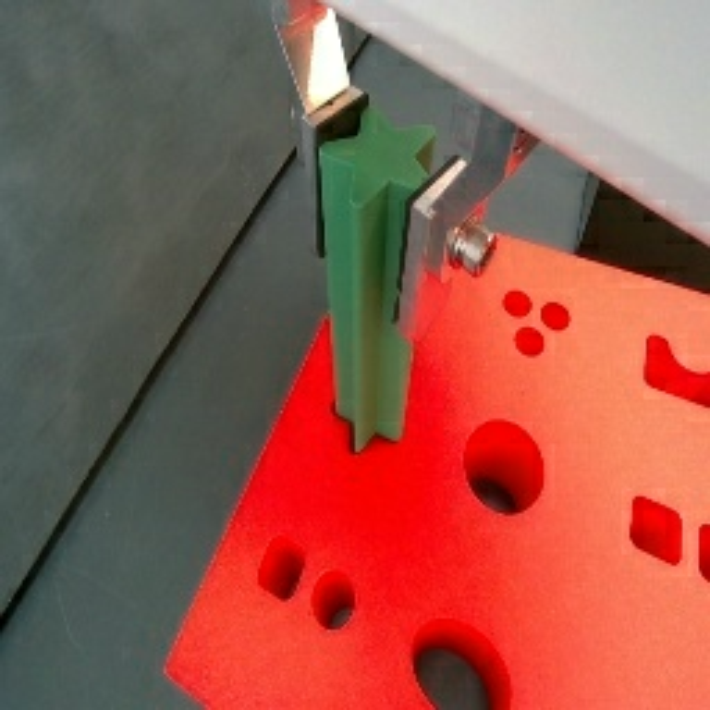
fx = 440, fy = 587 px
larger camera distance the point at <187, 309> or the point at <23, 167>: point at <187, 309>
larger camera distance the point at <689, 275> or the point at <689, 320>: point at <689, 275>
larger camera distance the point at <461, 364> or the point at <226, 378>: point at <226, 378>
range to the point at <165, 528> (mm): 258
